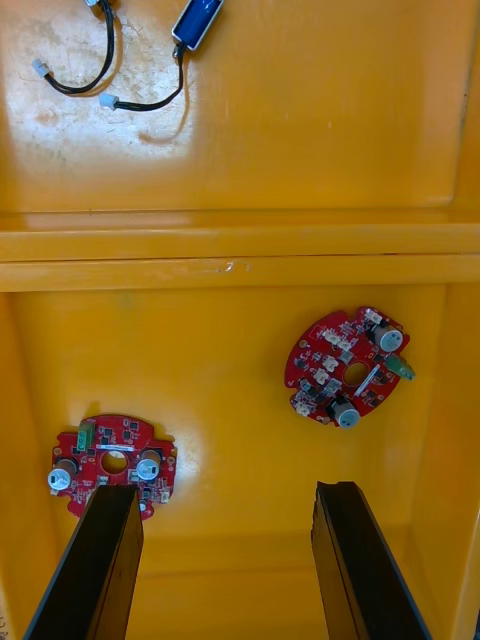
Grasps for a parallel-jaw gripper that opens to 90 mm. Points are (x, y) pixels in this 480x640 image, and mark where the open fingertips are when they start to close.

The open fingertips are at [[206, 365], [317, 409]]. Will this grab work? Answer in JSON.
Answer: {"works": false, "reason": "finger_hits_object"}

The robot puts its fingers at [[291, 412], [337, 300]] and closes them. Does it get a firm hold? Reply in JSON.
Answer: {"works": true}

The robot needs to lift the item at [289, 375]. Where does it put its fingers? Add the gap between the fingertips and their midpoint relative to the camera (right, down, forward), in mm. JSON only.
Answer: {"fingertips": [[265, 357], [374, 400]], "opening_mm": 89, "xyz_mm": [65, 50, 282]}

